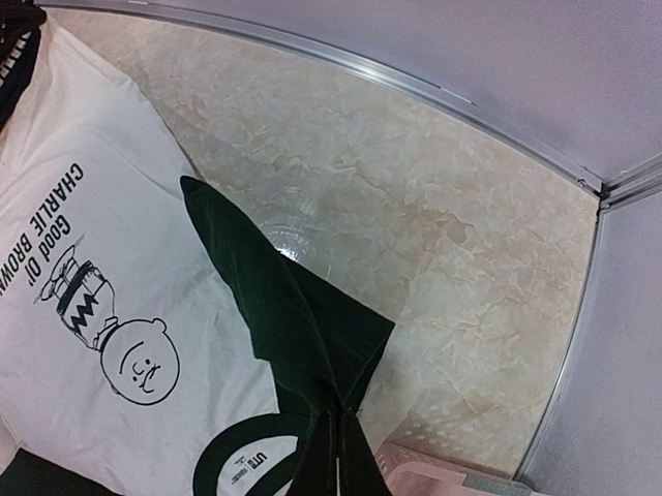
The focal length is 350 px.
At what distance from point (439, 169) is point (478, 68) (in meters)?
0.132

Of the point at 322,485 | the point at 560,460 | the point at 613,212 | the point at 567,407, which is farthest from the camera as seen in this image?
the point at 613,212

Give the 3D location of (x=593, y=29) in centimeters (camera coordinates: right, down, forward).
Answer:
(24.0, -20.0, 21.9)

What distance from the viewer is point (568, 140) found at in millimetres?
372

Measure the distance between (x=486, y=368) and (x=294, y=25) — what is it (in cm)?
47.3

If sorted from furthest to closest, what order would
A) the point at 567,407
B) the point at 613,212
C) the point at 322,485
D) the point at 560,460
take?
the point at 613,212 → the point at 567,407 → the point at 560,460 → the point at 322,485

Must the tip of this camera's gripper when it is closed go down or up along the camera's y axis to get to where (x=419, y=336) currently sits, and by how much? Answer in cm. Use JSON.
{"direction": "down", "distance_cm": 3.7}

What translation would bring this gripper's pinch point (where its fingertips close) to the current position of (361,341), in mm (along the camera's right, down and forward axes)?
(26, 37, 234)

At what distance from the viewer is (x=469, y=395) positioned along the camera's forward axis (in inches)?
12.93

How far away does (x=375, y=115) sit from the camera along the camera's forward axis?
38.1 cm

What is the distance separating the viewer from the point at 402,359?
1.096ft

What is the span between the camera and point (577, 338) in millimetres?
349

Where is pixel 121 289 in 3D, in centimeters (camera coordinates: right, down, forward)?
(-22.9, 4.7, 33.5)

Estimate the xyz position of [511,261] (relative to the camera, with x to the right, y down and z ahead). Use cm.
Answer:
(19.7, 1.7, 35.6)

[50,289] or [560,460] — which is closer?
[560,460]

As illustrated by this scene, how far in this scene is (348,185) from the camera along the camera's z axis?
36.4cm

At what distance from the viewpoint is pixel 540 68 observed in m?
0.299

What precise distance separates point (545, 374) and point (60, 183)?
634mm

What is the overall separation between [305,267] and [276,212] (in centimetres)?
6.4

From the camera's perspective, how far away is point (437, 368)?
1.093ft

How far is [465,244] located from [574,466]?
0.292m

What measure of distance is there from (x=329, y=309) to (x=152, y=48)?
423mm

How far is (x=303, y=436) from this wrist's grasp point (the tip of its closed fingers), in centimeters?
26.2

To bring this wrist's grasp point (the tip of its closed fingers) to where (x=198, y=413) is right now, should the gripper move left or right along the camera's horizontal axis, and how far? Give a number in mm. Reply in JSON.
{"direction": "left", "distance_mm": 139}

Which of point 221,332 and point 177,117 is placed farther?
point 177,117

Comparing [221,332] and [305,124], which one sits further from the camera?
[305,124]

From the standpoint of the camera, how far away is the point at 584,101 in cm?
30.3
